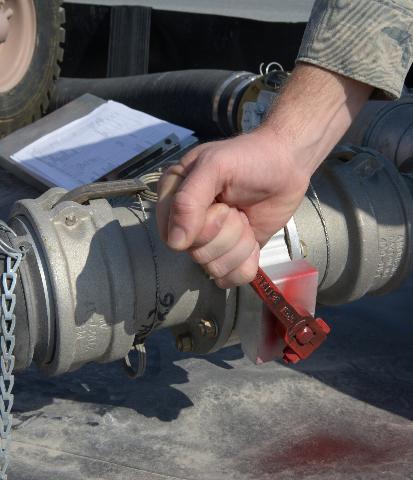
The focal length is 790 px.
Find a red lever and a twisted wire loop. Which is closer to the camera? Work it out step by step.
Red lever: at (291, 320), depth ≈ 73.5 cm
Twisted wire loop: at (325, 233), depth ≈ 82.3 cm
Compare the depths: 73.5 < 82.3
Answer: red lever
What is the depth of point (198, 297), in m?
0.789
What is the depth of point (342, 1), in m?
0.724
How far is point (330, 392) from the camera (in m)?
0.957
